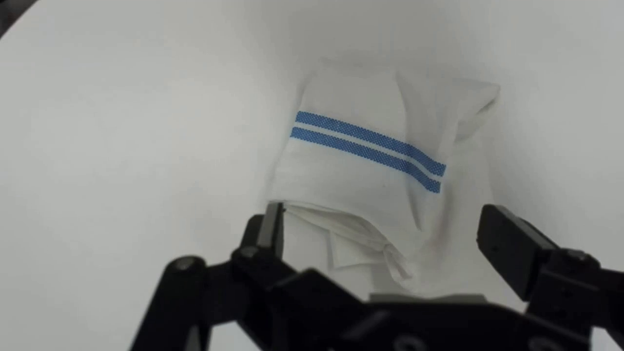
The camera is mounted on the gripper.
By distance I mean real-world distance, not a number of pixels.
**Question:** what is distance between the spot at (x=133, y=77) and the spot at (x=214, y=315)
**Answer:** The distance is about 322 millimetres.

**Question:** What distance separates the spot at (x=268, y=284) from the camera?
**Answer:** I'd estimate 101 millimetres.

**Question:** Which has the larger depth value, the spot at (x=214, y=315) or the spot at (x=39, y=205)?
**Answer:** I'd go with the spot at (x=39, y=205).

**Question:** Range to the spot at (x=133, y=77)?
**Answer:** 359 millimetres, roughly.

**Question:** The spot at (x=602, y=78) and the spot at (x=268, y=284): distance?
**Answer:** Estimated: 346 millimetres.

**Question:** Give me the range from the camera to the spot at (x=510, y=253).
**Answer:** It's 138 millimetres away.

